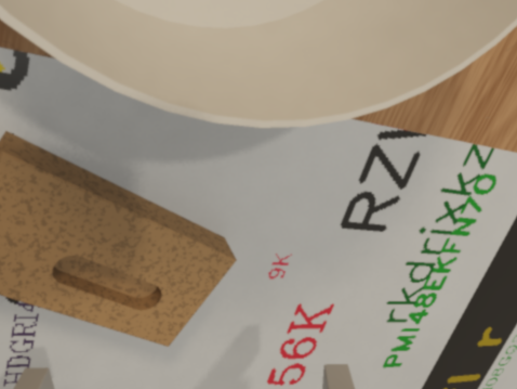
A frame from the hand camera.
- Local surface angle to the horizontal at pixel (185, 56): 81°
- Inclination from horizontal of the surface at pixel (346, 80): 85°
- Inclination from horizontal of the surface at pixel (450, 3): 84°
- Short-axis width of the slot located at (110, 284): 0.9 centimeters
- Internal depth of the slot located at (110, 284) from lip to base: 0.5 centimeters
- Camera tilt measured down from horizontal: 53°
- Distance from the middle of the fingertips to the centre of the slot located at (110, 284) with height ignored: 2.6 centimeters
